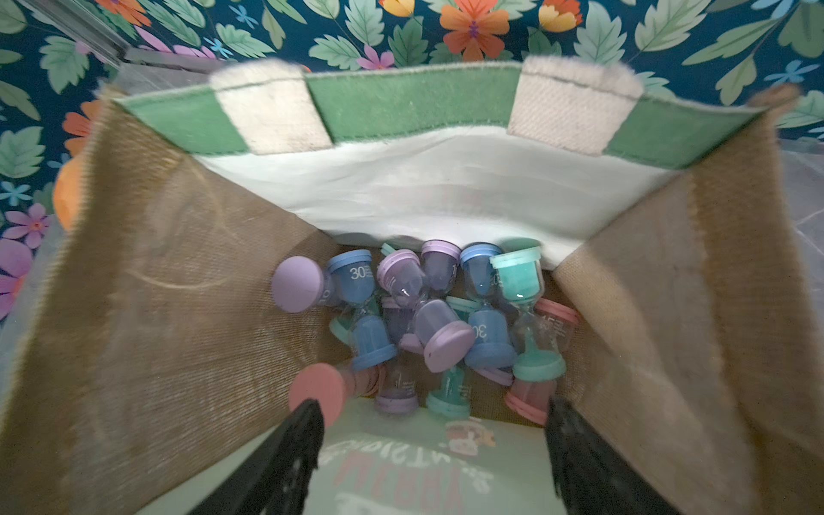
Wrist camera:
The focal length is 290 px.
What's the along-axis gap between the gripper tips and the bag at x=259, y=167? -> approximately 7.9 cm
How far should the hand move laterally to line up with the bag? -> 8.3 cm left
For the gripper to line up with the bag, what vertical move in the gripper's frame is needed? -> 6.0 cm up
